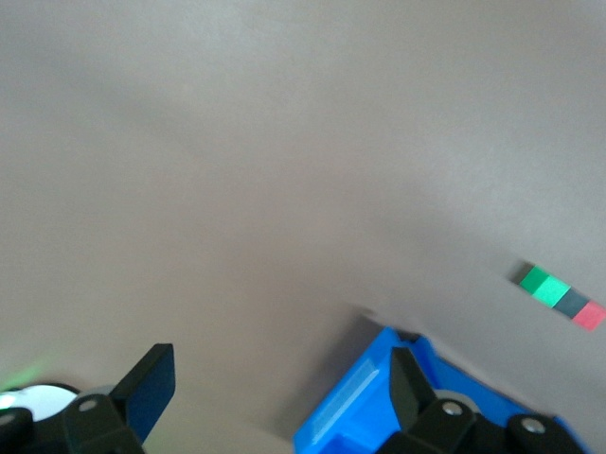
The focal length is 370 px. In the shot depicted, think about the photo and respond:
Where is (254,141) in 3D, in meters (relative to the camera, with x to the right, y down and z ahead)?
(-0.062, -0.107, 0.439)

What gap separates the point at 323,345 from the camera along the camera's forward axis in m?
0.52

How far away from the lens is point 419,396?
0.12 metres

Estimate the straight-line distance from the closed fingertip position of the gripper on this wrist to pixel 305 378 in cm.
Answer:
40.3

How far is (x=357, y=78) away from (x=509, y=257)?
0.979 feet

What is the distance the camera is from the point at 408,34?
39.9 cm

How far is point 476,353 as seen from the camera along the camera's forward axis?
0.51 meters

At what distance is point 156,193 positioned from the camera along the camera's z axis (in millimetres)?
466

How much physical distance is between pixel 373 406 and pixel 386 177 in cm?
34.5

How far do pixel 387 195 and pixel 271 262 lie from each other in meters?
0.17

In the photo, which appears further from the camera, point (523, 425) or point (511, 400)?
point (511, 400)

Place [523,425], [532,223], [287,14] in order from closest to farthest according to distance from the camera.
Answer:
[523,425] < [287,14] < [532,223]

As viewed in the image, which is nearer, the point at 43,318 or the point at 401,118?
the point at 401,118

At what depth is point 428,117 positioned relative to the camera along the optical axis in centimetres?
42.5

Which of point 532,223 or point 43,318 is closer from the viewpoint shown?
point 532,223

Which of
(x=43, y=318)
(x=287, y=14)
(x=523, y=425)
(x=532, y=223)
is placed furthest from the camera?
(x=43, y=318)

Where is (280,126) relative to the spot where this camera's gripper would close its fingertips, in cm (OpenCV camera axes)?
(-1.9, -18.6, 26.8)

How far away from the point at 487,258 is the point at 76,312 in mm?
573

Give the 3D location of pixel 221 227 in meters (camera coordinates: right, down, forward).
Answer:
(-0.110, -0.005, 0.476)

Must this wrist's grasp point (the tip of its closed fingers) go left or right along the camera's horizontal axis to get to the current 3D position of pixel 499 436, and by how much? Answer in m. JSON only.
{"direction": "right", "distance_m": 0.064}

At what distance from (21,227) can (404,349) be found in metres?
0.55

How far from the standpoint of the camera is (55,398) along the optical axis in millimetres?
552

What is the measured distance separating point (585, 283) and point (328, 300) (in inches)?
13.46

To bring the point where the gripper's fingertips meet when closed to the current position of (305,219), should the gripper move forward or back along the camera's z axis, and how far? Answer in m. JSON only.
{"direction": "forward", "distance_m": 0.304}

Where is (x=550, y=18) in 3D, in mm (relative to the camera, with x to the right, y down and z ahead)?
(267, -232, 397)

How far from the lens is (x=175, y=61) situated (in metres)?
0.41

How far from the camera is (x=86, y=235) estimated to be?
0.49 metres
